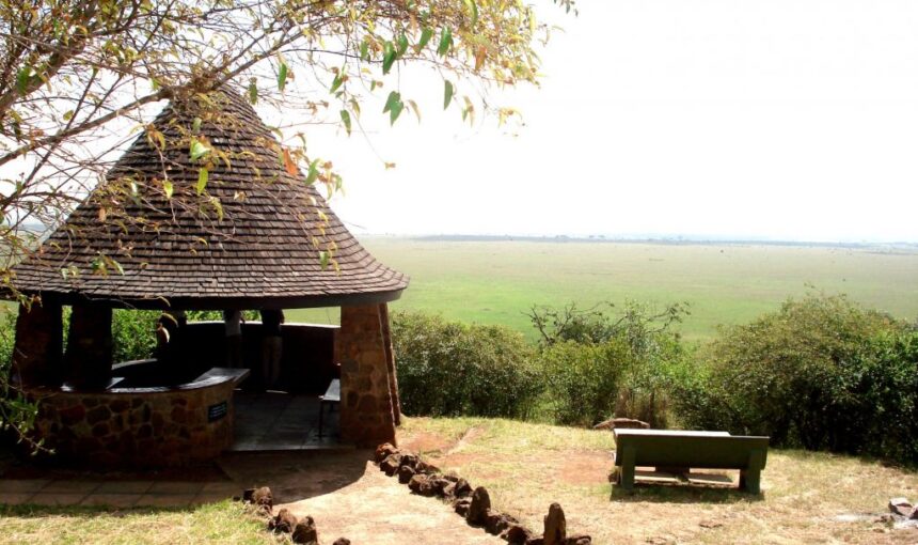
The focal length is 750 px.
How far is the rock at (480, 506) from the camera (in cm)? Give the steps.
Edge pixels: (484, 487), (474, 526)
True size ≈ 33.6 cm
Apparent size = sqrt((484 - 474)^2 + (526 - 487)^2) = 40 px
Distance = focal length * true size / apparent size = 750 * 33.6 / 40 = 630.0 cm
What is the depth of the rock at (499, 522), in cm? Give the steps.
Edge pixels: (485, 523), (518, 523)
True size ≈ 26.7 cm
Apparent size = 518 - 485 = 33 px
Distance = focal length * true size / apparent size = 750 * 26.7 / 33 = 606.8 cm
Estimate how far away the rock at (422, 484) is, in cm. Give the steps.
Edge pixels: (407, 484), (432, 484)
True size ≈ 24.3 cm
Apparent size = 432 - 407 = 25 px
Distance = focal length * true size / apparent size = 750 * 24.3 / 25 = 729.0 cm
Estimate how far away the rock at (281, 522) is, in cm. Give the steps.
Edge pixels: (268, 521), (297, 521)
True size ≈ 23.2 cm
Apparent size = 297 - 268 = 29 px
Distance = focal length * true size / apparent size = 750 * 23.2 / 29 = 600.0 cm
